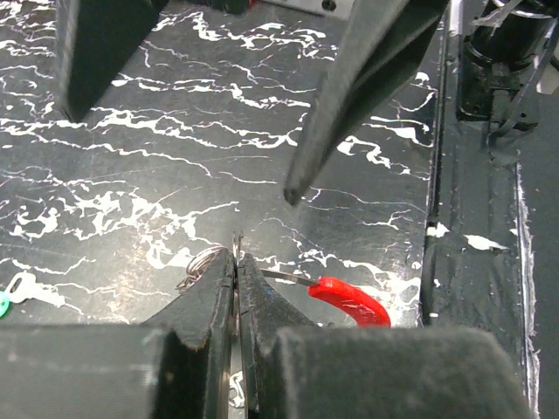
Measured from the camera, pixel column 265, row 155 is 35.8 cm away.
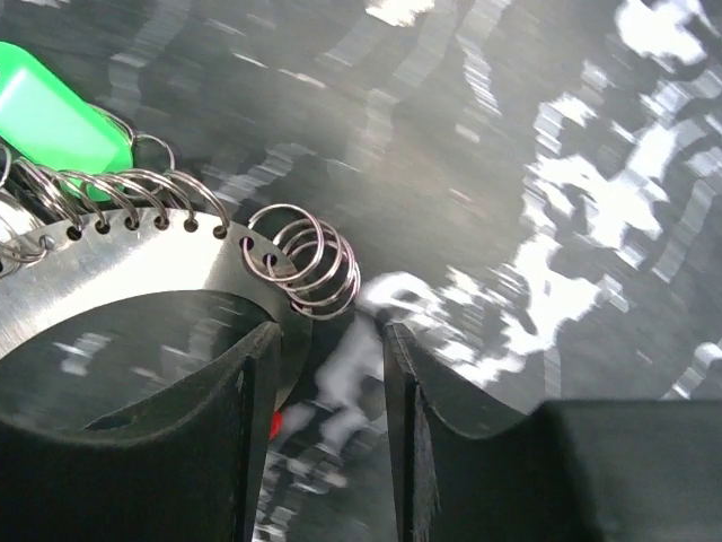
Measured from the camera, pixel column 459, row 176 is 14.7 cm away.
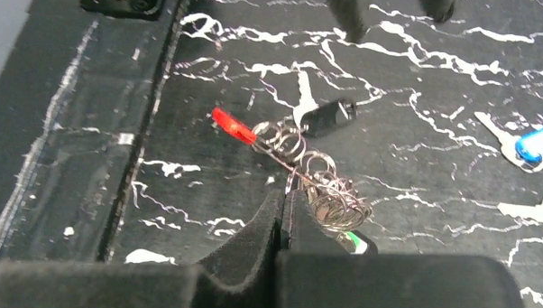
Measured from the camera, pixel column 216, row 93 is 31.6 cm away.
